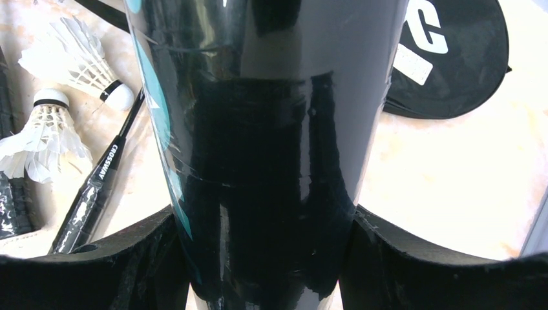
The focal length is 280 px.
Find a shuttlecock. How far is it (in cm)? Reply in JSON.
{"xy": [63, 59], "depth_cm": 24.0}
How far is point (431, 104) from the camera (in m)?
0.319
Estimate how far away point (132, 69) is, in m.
0.293
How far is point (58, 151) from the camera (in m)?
0.226
